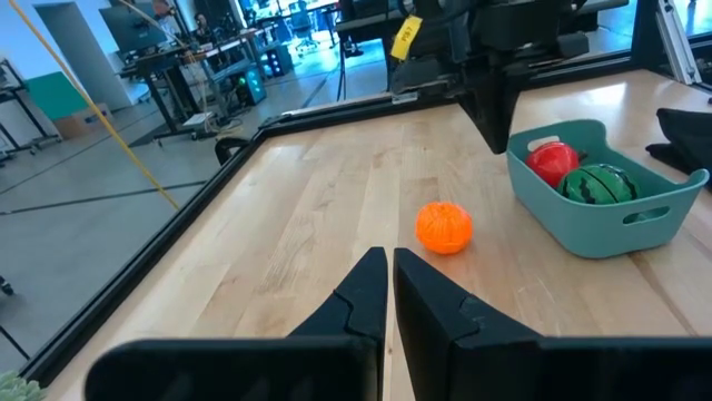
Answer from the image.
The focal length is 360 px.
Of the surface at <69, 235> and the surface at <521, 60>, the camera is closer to the surface at <521, 60>.
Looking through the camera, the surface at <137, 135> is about 456 cm away.
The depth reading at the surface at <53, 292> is 211 cm.
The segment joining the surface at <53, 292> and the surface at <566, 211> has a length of 273 cm.
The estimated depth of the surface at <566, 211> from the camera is 28 cm.
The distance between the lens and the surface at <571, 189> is 30 cm.
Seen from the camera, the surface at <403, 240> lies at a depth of 38 cm.
